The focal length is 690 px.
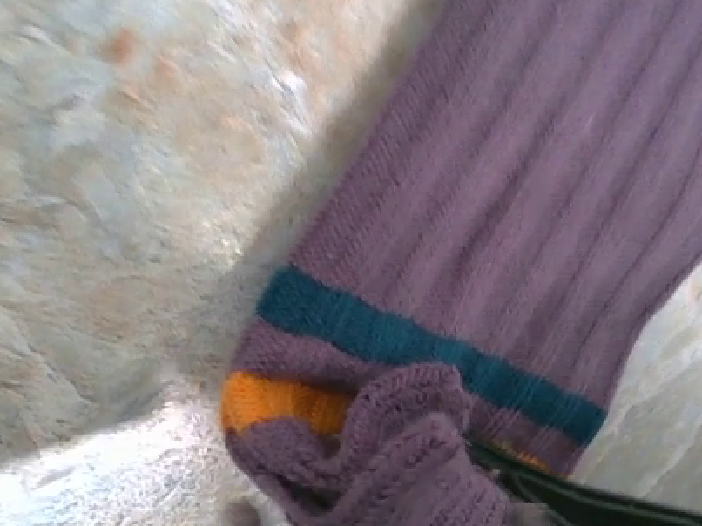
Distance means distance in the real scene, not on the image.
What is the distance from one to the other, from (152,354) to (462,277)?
59 millimetres

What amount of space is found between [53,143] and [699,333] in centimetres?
16.4

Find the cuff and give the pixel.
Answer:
(399, 492)

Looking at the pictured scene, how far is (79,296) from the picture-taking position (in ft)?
0.346

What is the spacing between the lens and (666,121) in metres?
0.149

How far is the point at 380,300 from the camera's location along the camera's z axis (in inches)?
4.86

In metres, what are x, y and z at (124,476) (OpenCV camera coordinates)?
(-0.039, 0.036, 0.116)

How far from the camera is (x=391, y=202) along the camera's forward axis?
0.400ft

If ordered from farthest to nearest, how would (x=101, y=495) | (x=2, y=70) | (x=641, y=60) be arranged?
1. (x=641, y=60)
2. (x=101, y=495)
3. (x=2, y=70)

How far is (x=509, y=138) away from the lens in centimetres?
13.0

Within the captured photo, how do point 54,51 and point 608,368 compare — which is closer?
point 54,51

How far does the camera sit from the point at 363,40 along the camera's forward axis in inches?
4.58

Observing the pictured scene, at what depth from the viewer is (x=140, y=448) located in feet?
0.380

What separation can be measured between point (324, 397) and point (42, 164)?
2.31 inches

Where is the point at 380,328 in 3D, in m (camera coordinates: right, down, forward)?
(0.005, 0.012, 0.124)

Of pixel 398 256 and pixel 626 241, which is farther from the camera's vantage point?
pixel 626 241

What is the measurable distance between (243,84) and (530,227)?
0.210 feet

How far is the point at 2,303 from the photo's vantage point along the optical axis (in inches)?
3.97
